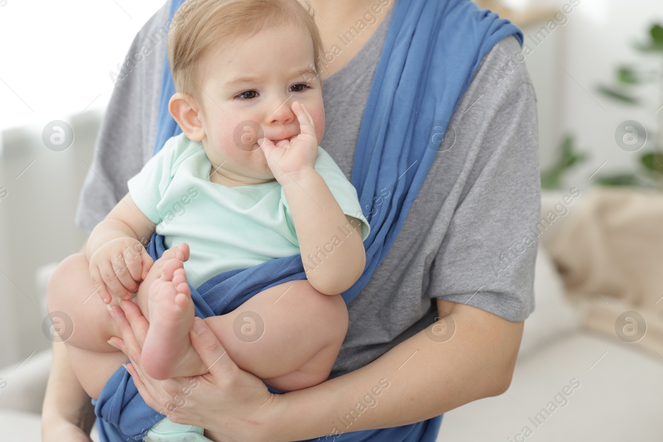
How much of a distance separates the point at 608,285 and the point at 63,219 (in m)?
2.21

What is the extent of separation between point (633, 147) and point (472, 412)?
2.27m

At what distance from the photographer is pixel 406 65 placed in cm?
87

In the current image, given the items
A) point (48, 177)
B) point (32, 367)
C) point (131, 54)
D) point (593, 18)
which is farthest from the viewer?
point (593, 18)

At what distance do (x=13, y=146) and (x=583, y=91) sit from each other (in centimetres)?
309

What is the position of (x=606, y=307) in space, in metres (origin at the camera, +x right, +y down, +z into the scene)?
(1.07, 0.34, 2.37)

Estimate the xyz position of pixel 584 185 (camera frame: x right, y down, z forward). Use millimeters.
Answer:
(1596, -225, 3856)

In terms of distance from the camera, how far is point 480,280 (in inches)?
31.7

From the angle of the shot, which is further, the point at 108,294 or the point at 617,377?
the point at 617,377

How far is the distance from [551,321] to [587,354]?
167 millimetres

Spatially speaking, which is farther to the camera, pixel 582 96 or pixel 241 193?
pixel 582 96

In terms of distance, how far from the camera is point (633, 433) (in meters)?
1.79

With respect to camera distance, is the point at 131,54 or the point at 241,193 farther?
the point at 131,54

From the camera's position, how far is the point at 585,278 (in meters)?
2.50

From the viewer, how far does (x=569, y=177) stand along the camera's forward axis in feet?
12.9

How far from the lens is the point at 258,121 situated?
2.52ft

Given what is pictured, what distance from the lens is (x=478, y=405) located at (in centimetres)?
195

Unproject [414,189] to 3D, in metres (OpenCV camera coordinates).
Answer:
(0.11, -0.04, 0.84)

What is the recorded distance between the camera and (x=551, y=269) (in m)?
2.31

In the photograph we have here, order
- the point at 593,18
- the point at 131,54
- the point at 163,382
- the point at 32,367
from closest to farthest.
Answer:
the point at 163,382
the point at 131,54
the point at 32,367
the point at 593,18

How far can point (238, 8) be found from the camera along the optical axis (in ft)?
2.52

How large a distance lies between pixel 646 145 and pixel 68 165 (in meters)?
2.96

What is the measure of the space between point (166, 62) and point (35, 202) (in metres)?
1.70
